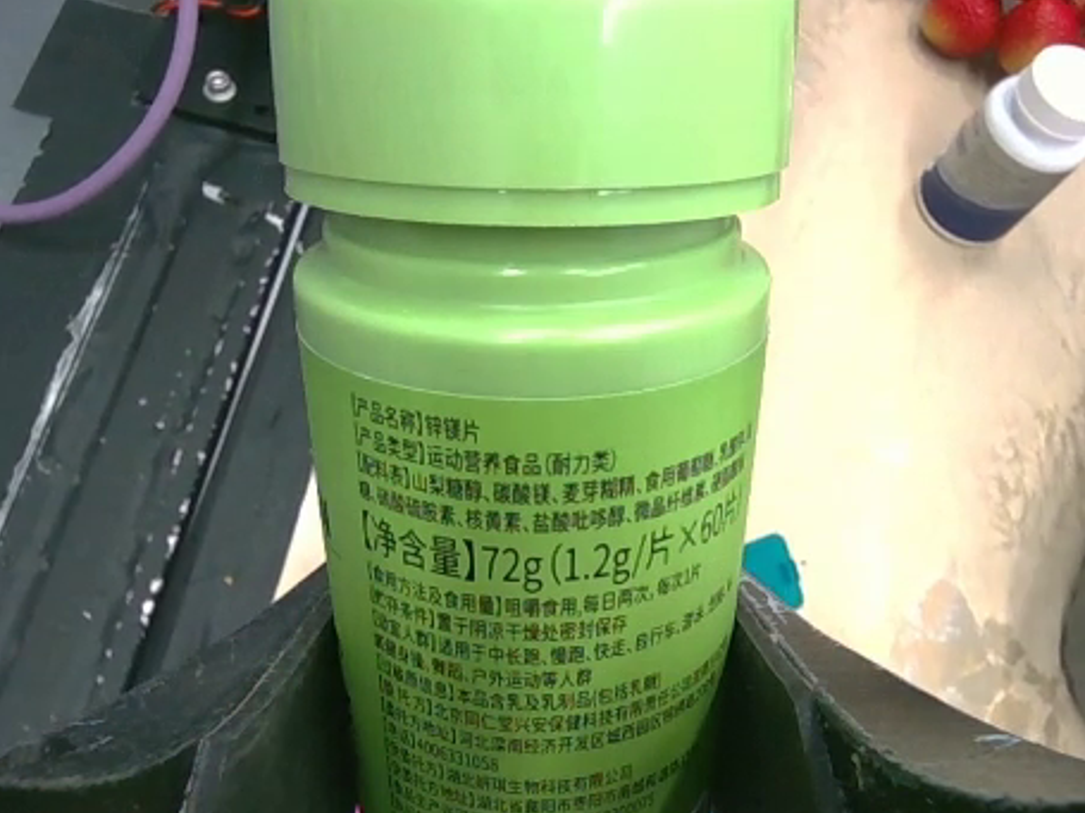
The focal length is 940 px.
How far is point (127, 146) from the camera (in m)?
0.362
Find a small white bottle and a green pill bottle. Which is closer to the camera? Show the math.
Small white bottle: pixel (1038, 125), depth ≈ 38.4 cm
Green pill bottle: pixel (530, 156), depth ≈ 7.2 cm
Depths: 7.2 < 38.4
Closer: green pill bottle
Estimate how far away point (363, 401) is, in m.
0.086
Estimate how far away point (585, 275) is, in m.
0.079
